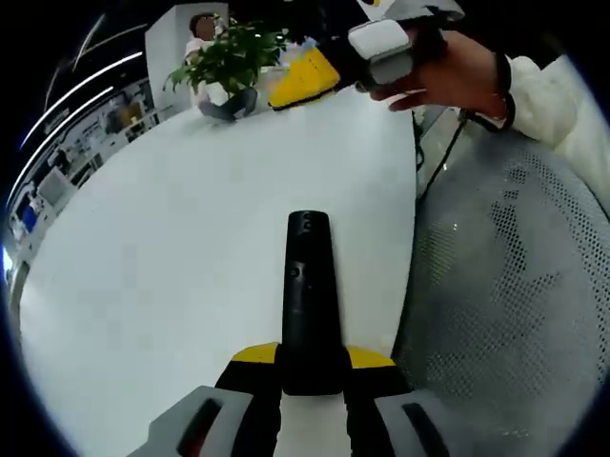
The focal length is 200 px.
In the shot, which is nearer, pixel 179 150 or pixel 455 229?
pixel 455 229

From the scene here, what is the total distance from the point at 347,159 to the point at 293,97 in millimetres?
193

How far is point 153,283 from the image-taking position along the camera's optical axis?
0.15m

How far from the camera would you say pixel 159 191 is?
245 millimetres

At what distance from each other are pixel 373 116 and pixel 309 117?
183 millimetres

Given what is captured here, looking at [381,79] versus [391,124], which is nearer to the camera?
[381,79]

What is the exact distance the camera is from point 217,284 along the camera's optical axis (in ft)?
0.51

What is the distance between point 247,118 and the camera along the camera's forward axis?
44.5 centimetres

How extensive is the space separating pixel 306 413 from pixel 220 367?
0.07 m

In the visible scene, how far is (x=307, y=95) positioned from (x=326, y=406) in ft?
0.65

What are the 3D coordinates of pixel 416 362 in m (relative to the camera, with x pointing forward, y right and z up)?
(0.115, 0.075, -0.087)

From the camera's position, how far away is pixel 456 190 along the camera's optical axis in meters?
0.17

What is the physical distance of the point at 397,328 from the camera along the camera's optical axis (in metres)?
0.13

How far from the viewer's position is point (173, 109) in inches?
67.24

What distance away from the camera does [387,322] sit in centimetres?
13.5

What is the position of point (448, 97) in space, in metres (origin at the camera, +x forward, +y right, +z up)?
(0.108, 0.114, 0.125)

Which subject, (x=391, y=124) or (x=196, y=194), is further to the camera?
(x=391, y=124)

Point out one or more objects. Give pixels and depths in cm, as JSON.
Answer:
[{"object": "white bench", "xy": [171, 248], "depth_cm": 17.7}]
